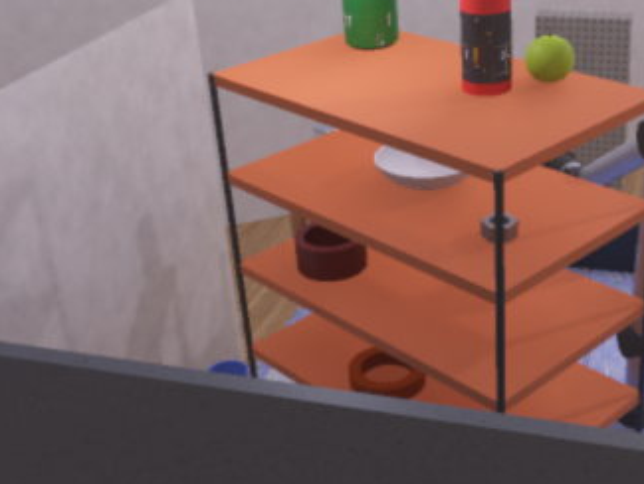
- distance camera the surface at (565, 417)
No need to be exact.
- 1.3 m
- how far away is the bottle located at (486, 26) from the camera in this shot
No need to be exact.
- 1.2 m
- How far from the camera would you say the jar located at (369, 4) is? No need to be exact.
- 1.4 m
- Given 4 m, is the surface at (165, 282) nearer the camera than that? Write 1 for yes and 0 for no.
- 1
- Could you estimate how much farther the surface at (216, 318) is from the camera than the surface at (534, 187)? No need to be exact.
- 1.0 m
